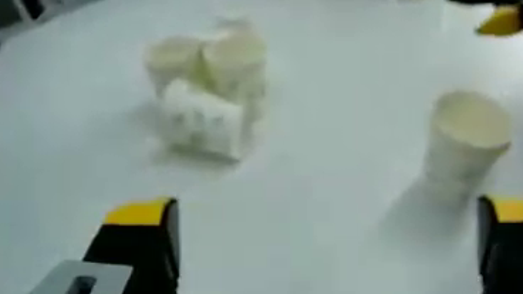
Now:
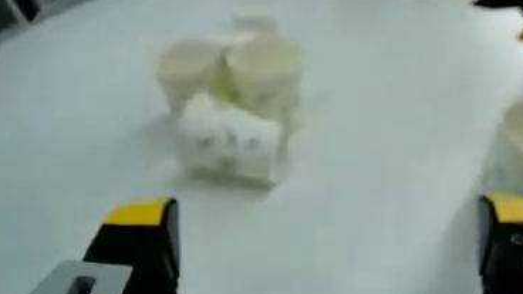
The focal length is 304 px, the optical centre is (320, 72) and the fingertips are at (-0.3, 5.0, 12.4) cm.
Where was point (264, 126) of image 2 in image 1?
[229, 108]
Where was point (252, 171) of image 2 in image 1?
[216, 146]
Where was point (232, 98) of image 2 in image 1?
[208, 86]
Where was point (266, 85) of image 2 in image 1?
[234, 74]
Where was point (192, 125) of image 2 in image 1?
[170, 106]
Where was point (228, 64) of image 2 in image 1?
[204, 56]
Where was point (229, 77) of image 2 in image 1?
[205, 67]
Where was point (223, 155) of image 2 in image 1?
[193, 132]
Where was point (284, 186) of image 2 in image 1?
[247, 162]
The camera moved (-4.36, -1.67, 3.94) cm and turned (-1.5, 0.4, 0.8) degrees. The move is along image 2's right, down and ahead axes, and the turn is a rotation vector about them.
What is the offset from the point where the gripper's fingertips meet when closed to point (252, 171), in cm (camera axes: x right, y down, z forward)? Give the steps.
Match in image 1: (216, 146)
Lens distortion: too large to triangulate
Estimated depth ≈ 24.1 cm
Right of the camera ≈ -5.7 cm
Down from the camera ≈ 8.3 cm
Offset = (right, down, depth) − fingertips = (-5.7, 8.3, 24.1) − (-0.3, 5.0, 12.4) = (-5.4, 3.3, 11.7) cm
Is that point where the fingertips would close? no
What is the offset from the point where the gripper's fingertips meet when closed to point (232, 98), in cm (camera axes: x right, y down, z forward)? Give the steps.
Match in image 1: (208, 86)
Lens distortion: too large to triangulate
Estimated depth ≈ 27.4 cm
Right of the camera ≈ -8.2 cm
Down from the camera ≈ 2.4 cm
Offset = (right, down, depth) − fingertips = (-8.2, 2.4, 27.4) − (-0.3, 5.0, 12.4) = (-7.9, -2.6, 15.0) cm
Is that point where the fingertips would close? no
